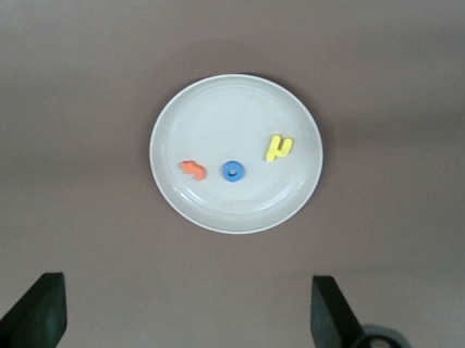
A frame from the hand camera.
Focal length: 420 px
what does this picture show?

a round, light-colored plate with three small colorful pieces on it sits on a plain brownish-grey surface, with two dark gripper fingers at the bottom of the view.

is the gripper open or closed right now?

it's open

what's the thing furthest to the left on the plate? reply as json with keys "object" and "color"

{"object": "small wavy piece", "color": "orange"}

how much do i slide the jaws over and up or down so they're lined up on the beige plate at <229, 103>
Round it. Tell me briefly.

It needs 1 inch to the right and 2 inches up.

